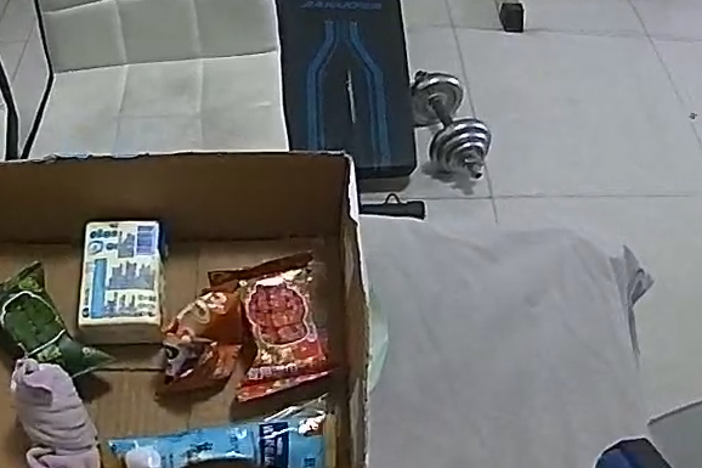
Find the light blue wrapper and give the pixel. (220, 450)
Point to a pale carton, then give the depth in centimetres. (119, 282), 57.2 centimeters
